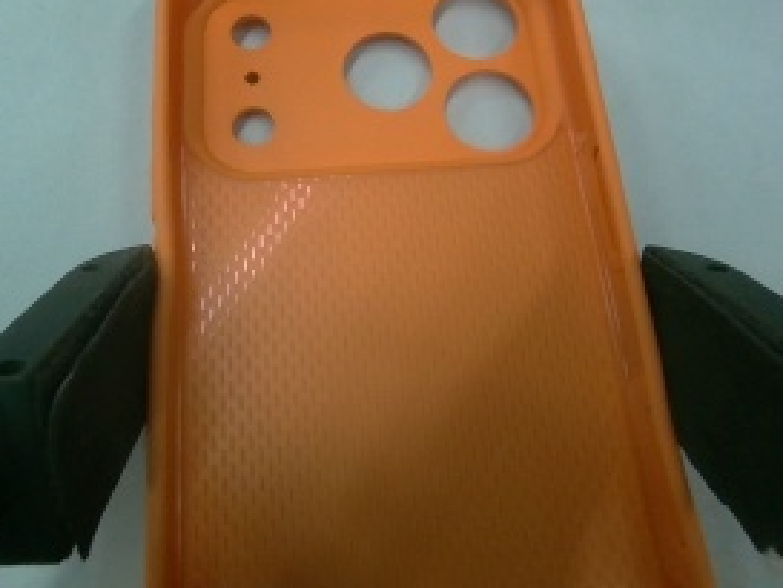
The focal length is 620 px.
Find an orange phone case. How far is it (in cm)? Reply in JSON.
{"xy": [414, 434], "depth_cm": 8.4}
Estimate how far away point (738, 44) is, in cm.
12.3
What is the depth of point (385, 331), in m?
0.09
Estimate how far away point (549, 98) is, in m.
0.10
